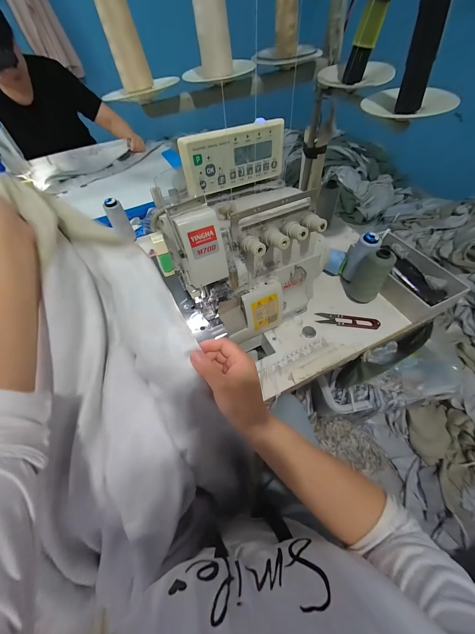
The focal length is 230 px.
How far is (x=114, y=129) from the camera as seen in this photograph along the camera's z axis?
42.84 inches

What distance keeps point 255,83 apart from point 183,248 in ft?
1.27

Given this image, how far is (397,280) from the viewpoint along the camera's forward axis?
1.489 feet

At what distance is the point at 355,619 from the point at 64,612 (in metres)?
0.48

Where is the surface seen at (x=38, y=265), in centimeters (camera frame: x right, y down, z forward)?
(-26.8, -6.9, 31.7)

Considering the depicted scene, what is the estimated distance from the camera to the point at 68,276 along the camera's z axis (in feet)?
1.14

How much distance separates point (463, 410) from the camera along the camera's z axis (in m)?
0.97

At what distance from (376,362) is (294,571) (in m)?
0.38

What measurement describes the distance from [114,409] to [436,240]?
1.77 m

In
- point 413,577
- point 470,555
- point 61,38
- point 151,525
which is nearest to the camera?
point 413,577

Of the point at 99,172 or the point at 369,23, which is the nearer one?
the point at 369,23

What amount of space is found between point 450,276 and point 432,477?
3.061 feet

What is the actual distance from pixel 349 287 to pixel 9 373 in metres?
0.57

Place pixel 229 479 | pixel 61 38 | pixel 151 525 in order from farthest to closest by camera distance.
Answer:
pixel 61 38 > pixel 229 479 > pixel 151 525

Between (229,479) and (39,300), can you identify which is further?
(229,479)

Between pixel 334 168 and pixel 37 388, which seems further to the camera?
pixel 334 168

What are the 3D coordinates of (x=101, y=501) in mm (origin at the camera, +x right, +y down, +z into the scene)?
(-184, 249, 317)

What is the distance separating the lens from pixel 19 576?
0.15 meters

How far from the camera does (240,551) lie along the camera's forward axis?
331mm

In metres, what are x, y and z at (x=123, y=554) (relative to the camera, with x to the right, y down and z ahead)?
(-0.183, 0.382, 0.377)

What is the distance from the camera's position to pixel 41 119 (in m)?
1.03

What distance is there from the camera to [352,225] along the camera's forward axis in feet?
5.81

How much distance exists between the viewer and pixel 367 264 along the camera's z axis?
441 millimetres
